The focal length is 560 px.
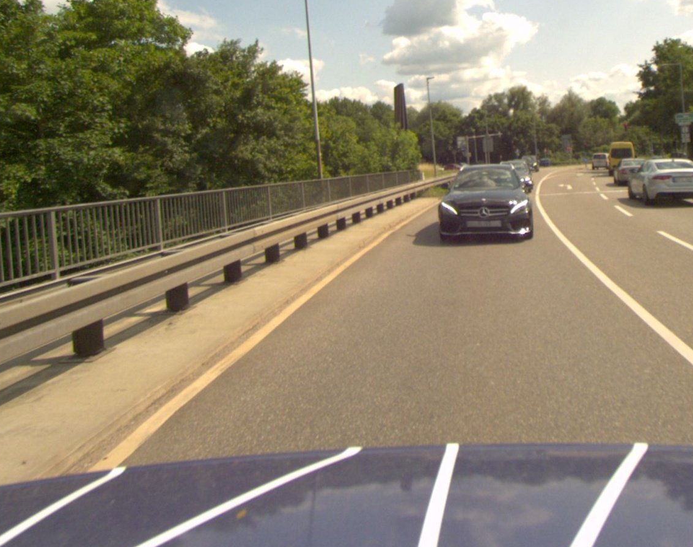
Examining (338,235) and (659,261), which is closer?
(659,261)

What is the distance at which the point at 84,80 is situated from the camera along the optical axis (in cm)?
1614

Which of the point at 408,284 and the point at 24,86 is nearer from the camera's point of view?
the point at 408,284

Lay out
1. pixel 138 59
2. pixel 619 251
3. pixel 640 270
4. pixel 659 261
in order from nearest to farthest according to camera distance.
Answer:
pixel 640 270 → pixel 659 261 → pixel 619 251 → pixel 138 59

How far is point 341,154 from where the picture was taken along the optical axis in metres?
32.9

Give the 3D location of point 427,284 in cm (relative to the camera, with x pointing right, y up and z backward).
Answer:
(114, -15, -762)

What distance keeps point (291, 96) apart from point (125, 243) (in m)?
8.05

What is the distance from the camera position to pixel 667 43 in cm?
4876

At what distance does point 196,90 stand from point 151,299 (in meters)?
14.6

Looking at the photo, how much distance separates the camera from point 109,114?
62.0 feet

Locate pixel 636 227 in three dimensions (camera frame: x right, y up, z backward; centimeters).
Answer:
(666, 96, -1181)

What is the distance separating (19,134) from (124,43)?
4.95 metres

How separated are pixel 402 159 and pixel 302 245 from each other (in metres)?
21.7

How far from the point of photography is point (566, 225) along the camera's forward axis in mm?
12810

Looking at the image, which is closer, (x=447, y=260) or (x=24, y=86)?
(x=447, y=260)

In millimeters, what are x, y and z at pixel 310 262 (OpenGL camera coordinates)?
(-488, 205, -9387)

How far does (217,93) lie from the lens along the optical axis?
1879 centimetres

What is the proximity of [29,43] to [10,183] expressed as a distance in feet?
13.2

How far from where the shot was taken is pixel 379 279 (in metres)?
8.23

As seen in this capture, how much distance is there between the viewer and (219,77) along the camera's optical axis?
2030 cm

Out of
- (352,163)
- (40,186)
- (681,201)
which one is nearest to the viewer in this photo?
(681,201)

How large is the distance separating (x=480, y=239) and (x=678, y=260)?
409 centimetres

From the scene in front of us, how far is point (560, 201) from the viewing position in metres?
19.9
